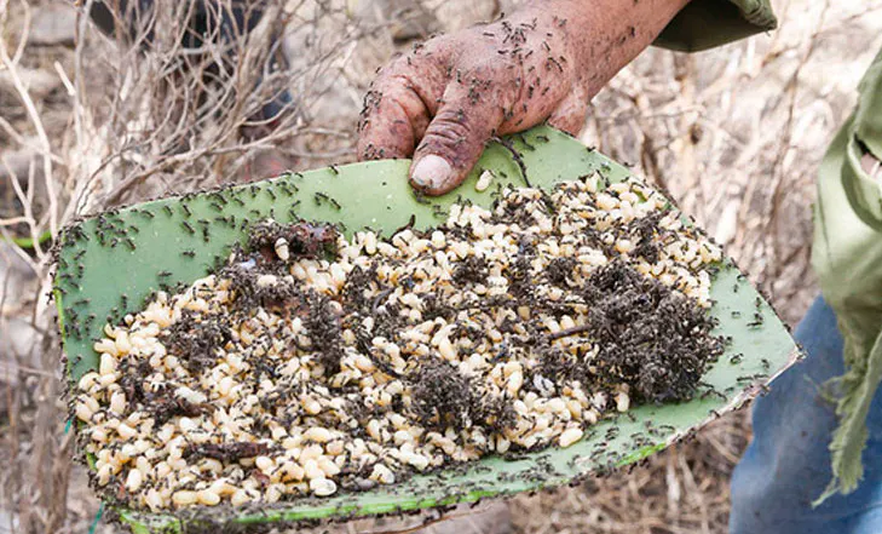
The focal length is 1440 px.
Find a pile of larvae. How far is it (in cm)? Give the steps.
Pixel: (402, 349)
Opposite edges: (82, 426), (712, 271)
Apparent size = √((712 - 82)² + (426 - 271)²) = 649 px
Real size ≈ 29.3 cm
Depth = focal length · real size / apparent size = 1440 · 29.3 / 649 = 65.0 cm
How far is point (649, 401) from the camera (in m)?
0.641
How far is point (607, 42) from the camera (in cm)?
85.4
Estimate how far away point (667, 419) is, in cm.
62.7
